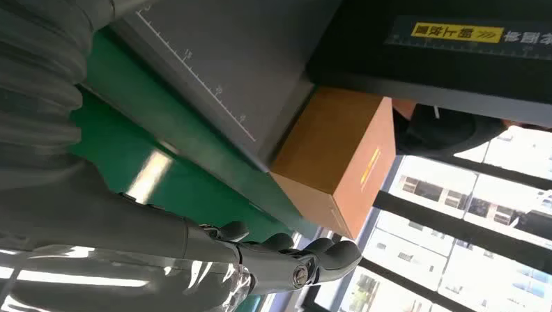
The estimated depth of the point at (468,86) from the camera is 31.6 cm.
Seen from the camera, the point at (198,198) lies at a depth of 40.7 cm.
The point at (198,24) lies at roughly 26.9 cm from the camera.
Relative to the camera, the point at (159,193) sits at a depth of 35.6 cm.
